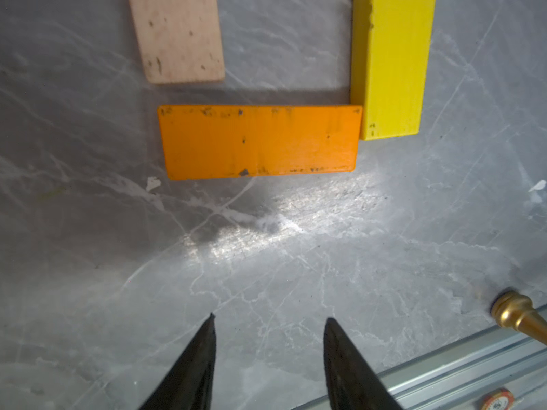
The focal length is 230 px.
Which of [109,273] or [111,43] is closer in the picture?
[111,43]

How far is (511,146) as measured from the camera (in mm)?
143

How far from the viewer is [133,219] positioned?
0.368 feet

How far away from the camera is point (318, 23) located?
10.0 cm

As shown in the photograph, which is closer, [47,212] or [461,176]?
[47,212]

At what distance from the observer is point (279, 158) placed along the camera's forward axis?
10.4 cm

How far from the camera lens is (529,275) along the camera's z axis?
0.190 meters

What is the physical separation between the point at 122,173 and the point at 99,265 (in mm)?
48

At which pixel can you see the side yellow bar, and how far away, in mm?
[391, 67], 100 mm

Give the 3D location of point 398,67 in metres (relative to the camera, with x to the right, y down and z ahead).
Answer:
(0.055, -0.056, 0.100)

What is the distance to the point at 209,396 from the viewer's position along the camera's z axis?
81 millimetres

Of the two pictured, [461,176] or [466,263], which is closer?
[461,176]

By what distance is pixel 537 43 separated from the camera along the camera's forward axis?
0.123m

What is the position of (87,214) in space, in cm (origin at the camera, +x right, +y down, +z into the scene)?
(-8.8, 0.4, 10.7)

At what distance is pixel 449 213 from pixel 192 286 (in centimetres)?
16.7

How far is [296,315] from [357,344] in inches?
2.42

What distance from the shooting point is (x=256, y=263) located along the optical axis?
135 millimetres

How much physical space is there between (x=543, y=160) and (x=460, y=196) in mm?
62
